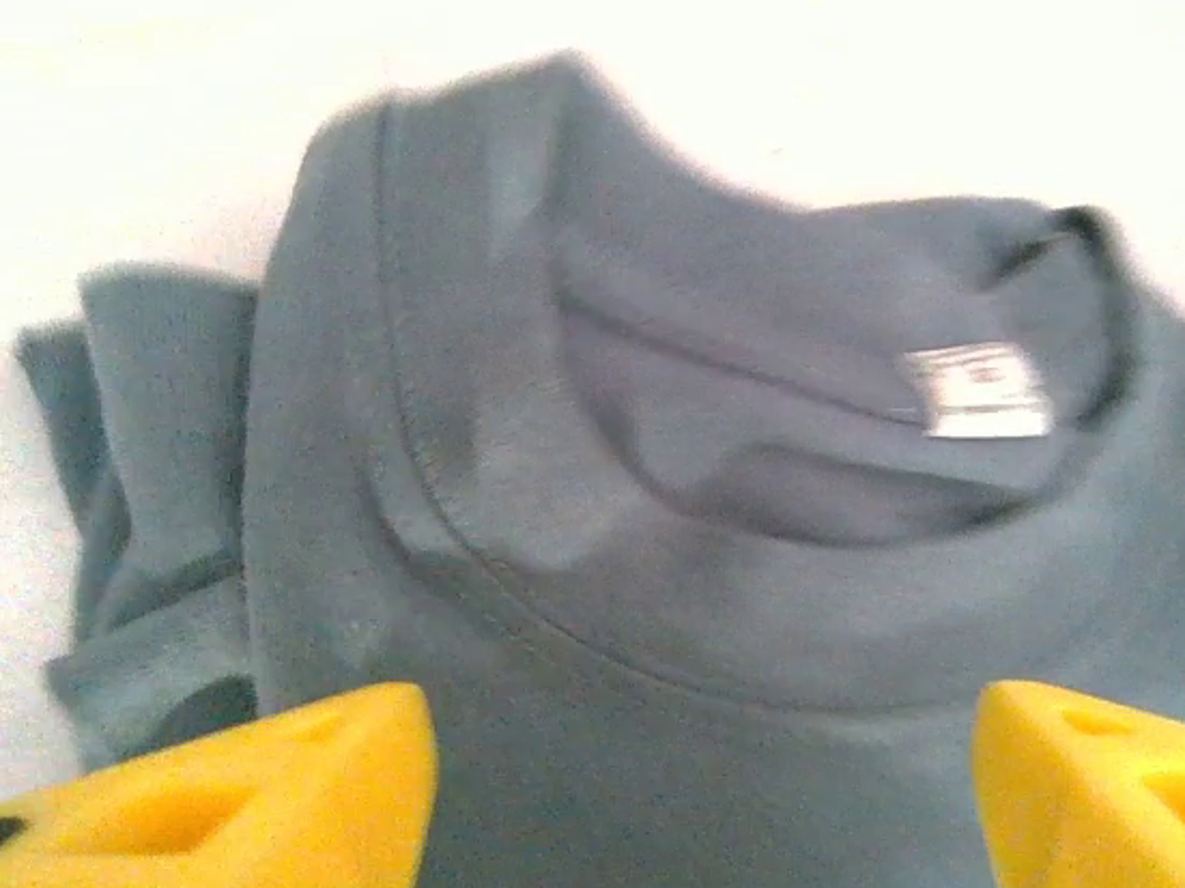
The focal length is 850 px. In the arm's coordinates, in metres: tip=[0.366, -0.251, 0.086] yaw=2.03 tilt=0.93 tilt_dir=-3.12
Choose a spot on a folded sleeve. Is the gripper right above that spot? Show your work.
Folded sleeve: pixel (140, 456)
Spot straight below the gripper: (523, 731)
Offset right in the image ~ -0.063 m
Offset up in the image ~ 0.039 m
Image right, in the arm's axes = (cos(yaw), sin(yaw)) = (cos(2.03), sin(2.03)) = (-0.443, 0.896)
Image up, in the arm's axes = (-sin(yaw), cos(yaw)) = (-0.896, -0.443)
Move = offset right * image right + offset up * image up = -0.063 * (-0.443, 0.896) + 0.039 * (-0.896, -0.443) = (-0.007, -0.074) m
New position = tip + move = (0.366, -0.251) + (-0.007, -0.074) = (0.359, -0.325) m
Length of the move = sqrt((-0.007)**2 + (-0.074)**2) = 0.074 m
Lined up (within 0.02 m)? 0.074 >= 0.02, so no
